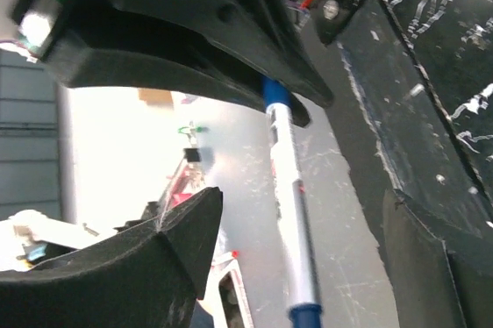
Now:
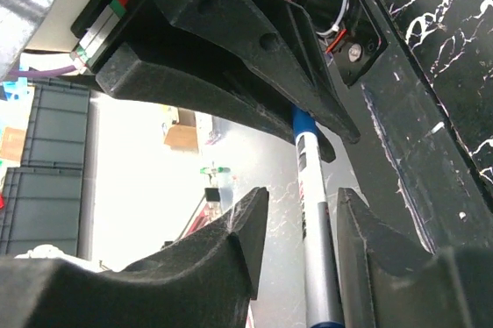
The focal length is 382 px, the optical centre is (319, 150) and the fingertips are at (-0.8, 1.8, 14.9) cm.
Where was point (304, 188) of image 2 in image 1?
[276, 165]
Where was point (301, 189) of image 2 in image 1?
[273, 166]
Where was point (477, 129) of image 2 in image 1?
[455, 92]
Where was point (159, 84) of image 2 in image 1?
[116, 69]
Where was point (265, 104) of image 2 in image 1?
[232, 76]
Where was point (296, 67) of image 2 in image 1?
[259, 36]
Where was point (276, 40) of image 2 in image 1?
[235, 11]
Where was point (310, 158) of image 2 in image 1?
[282, 132]
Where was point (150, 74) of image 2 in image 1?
[104, 61]
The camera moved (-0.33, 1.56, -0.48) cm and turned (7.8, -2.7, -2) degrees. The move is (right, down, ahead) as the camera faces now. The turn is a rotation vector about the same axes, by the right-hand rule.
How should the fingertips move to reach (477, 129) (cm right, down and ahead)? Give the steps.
Match in image 1: (455, 92)
Lens distortion: small
Without the rotation = (455, 92) rotated by (-7.8, 2.7, 2) degrees = (475, 149)
Parallax in y = 149 - 129 = 20 px
Pixels from centre = 149 - 150 = -1 px
Depth = (focal length · move down - pixels from centre · move ahead) / parallax = (382 · 1.56 - (-1) · (-0.48)) / 20 = (595.92 - 0.48) / 20 = 595.44 / 20 = 29.8 cm
Right of the camera = (x - centre x) · depth / focal length = (477 - 319) · 29.8 / 382 = 12.3 cm
Down from the camera = (y - centre y) · depth / focal length = (129 - 150) · 29.8 / 382 = -1.6 cm
From the fingertips = (right, down, depth) - fingertips = (12.3, -1.6, 29.8) - (-0.8, 1.8, 14.9) = (13.1, -3.4, 14.9) cm
Between the fingers? no
